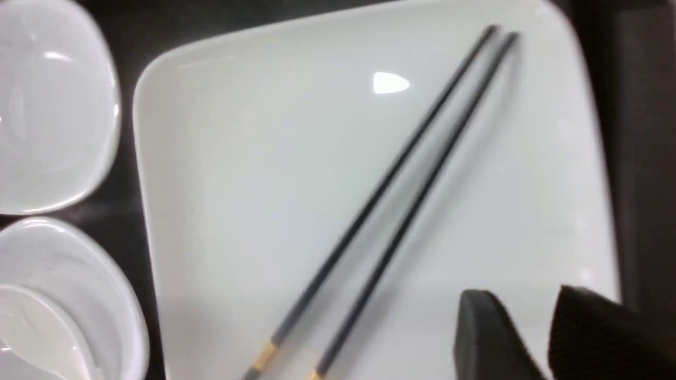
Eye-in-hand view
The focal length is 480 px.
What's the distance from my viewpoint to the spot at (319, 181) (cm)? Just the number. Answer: 26.7
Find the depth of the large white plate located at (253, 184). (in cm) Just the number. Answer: 27.4
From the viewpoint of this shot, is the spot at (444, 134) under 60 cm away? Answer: Yep.
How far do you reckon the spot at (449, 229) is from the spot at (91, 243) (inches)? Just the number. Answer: 7.9
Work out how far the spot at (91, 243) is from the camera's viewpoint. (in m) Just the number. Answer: 0.273
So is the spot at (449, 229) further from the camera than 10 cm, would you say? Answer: Yep.
